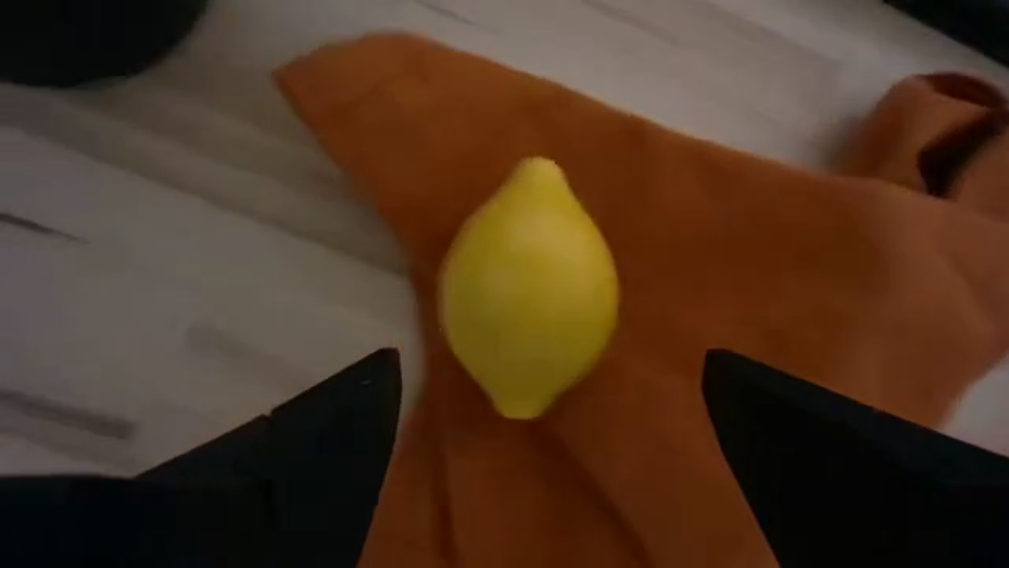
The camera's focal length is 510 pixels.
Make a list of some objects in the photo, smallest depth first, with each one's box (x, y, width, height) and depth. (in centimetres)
yellow lemon: [440, 158, 180, 260]; 11.4 cm
orange cloth: [276, 35, 733, 533]; 12.4 cm

